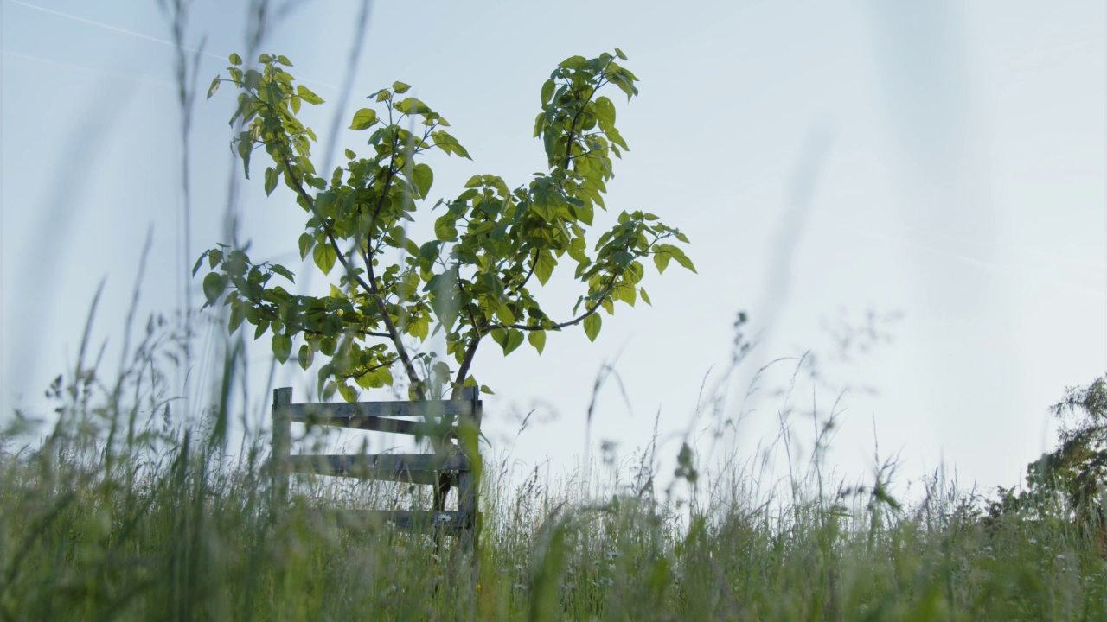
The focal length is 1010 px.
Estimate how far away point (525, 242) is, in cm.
567.3
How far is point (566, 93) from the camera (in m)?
5.493
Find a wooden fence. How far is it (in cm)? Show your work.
Pixel: (390, 465)
Edges: (275, 434), (476, 473)
Size in the image = √((476 - 275)² + (473 - 434)²) = 205 px
Physical size ≈ 93.1 cm
Depth = focal length · physical size / size in the image = 1010 · 93.1 / 205 = 458.7 cm
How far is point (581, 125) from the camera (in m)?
5.626
